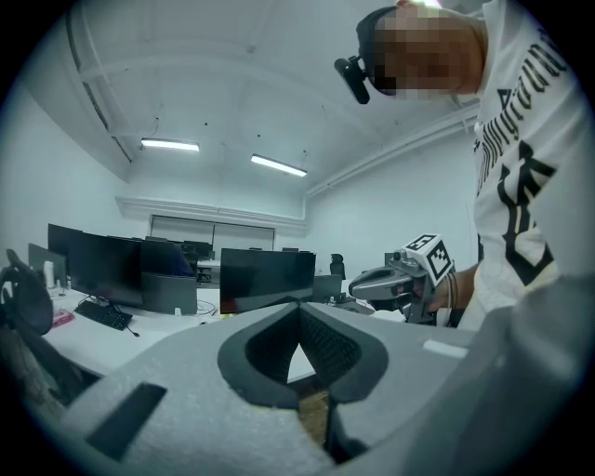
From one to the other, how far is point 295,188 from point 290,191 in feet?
0.69

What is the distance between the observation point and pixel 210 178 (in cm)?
328.7

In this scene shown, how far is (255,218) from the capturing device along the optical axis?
365.4 cm

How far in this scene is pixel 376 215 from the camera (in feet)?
8.21

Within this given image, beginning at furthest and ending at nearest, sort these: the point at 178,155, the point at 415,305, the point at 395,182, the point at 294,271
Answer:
the point at 178,155 → the point at 395,182 → the point at 294,271 → the point at 415,305

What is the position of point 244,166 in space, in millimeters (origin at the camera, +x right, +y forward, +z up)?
(-1453, 3426, 1871)

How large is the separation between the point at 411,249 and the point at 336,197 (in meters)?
3.50

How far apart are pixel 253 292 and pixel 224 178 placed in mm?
3755

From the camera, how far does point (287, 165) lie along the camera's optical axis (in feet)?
8.73

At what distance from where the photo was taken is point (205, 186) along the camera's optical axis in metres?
3.25

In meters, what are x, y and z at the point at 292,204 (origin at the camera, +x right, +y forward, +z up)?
(-0.181, 4.430, 1.033)

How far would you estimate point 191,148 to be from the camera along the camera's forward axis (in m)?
1.89

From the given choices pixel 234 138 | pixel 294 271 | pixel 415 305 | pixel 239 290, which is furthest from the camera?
pixel 234 138

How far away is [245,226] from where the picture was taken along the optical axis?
3984mm

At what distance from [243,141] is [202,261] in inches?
114.88

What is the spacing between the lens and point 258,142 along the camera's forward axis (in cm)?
265.6

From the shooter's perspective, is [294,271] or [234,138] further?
[234,138]

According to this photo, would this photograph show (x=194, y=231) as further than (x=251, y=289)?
Yes

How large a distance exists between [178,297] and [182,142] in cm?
256.5

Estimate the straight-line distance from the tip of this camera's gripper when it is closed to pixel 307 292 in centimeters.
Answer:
91.6

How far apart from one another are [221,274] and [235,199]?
3.45 metres

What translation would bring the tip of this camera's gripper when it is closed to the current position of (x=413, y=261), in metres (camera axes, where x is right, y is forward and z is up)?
(0.197, 0.098, 0.008)

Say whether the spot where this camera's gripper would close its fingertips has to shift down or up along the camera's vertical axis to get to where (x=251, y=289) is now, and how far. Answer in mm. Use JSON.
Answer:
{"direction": "down", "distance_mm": 253}

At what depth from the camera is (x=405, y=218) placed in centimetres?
201.6

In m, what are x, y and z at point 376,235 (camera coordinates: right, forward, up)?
(1.504, 2.473, 0.010)

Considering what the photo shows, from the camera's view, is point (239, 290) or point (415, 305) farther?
point (239, 290)

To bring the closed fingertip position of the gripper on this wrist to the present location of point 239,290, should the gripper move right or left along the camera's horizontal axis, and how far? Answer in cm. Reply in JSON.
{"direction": "left", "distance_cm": 33.4}
